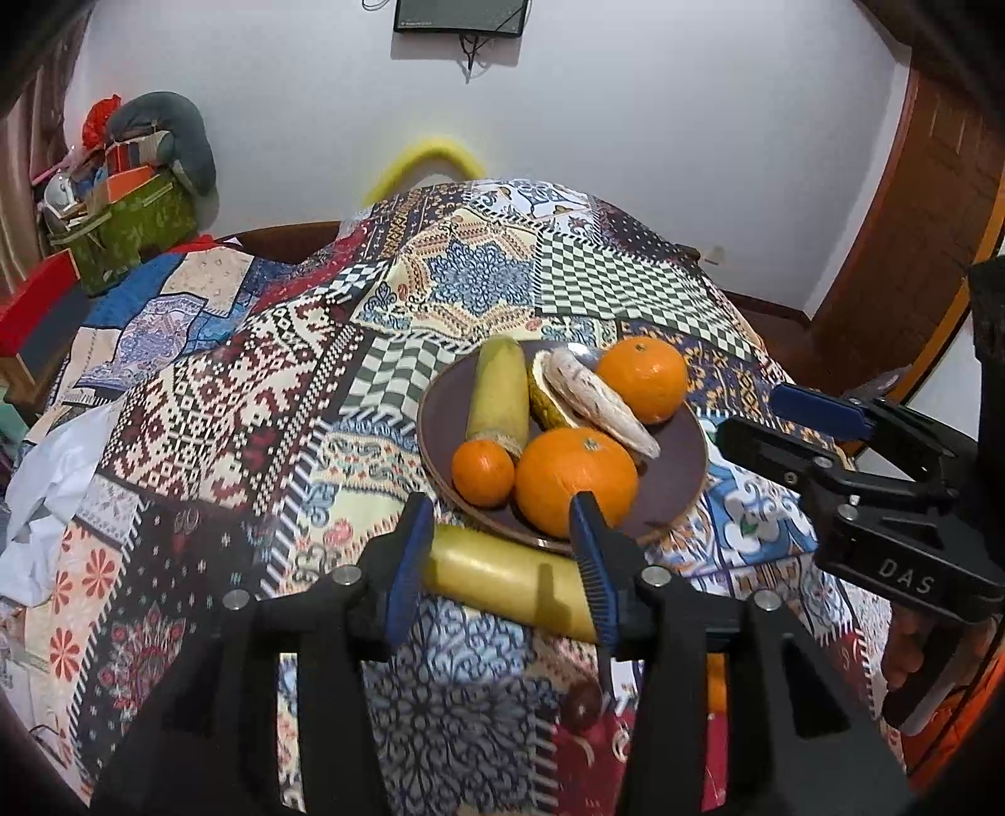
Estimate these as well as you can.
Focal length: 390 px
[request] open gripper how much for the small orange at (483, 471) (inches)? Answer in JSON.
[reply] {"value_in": 1.2}
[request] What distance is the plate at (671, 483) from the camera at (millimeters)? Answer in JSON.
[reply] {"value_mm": 225}
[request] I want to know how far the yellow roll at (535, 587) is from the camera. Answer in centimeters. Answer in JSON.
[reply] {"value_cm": 16.1}
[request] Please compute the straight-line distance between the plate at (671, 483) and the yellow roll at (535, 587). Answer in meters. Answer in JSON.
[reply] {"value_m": 0.117}
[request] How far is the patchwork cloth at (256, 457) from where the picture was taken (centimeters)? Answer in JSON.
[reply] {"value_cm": 19.7}
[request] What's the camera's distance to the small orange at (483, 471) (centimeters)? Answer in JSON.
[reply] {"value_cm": 18.3}
